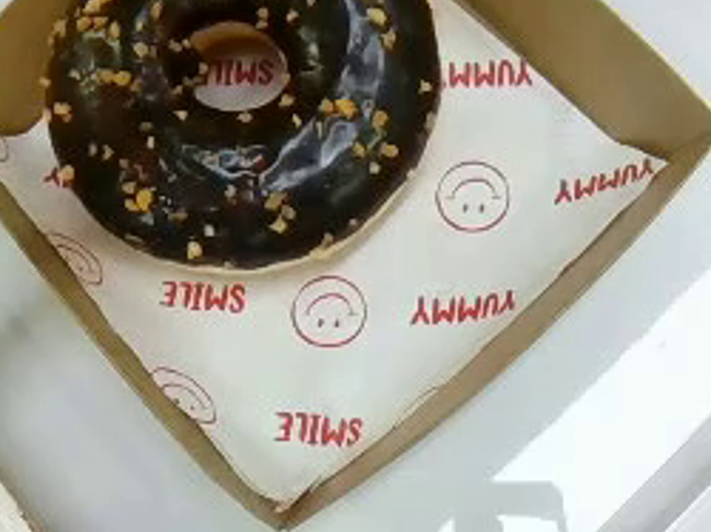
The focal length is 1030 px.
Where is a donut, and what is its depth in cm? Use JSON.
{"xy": [194, 183], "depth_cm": 22.5}
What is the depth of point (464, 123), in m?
0.240
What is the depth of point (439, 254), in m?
0.237
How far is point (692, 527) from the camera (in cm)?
20.2
